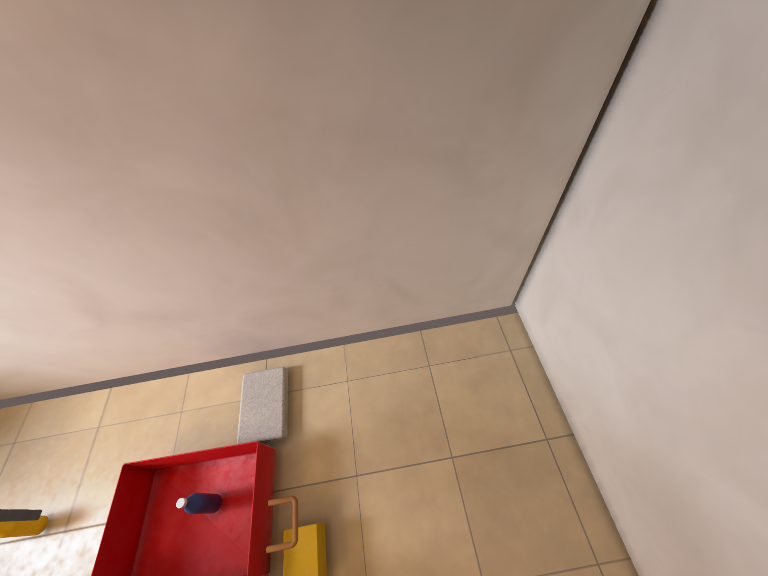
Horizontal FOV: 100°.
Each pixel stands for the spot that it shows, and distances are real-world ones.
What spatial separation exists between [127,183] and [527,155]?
3.729ft

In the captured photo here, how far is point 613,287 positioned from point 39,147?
1575 mm

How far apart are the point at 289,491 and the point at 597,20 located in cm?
183.6

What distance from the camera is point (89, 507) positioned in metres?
1.42

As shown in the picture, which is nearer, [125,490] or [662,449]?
[662,449]

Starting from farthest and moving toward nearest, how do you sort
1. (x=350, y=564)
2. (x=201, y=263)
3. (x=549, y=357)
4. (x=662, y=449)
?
(x=549, y=357) → (x=350, y=564) → (x=201, y=263) → (x=662, y=449)

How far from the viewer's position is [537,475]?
1336 mm

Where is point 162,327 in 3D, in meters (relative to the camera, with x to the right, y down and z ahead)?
(-0.979, 0.175, 1.430)

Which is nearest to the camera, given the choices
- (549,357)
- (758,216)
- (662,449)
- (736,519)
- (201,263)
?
(758,216)

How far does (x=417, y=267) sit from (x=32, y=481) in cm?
202.9

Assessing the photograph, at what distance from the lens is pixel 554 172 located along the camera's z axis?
1061 millimetres

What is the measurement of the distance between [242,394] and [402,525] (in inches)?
36.31

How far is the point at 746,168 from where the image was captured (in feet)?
1.99

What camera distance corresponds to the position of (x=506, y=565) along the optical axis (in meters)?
1.19

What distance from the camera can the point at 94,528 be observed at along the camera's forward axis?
137.2 centimetres

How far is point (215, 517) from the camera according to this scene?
1.35 meters

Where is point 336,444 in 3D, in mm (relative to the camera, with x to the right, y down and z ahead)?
(-216, 711, 1470)

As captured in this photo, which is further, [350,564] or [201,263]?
[350,564]

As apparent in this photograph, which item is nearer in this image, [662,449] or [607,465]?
[662,449]

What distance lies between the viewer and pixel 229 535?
1.31m

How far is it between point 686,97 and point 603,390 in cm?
90.7

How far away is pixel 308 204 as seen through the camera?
1.01 m

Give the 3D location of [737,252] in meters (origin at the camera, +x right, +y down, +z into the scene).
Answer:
(0.708, -0.071, 0.648)
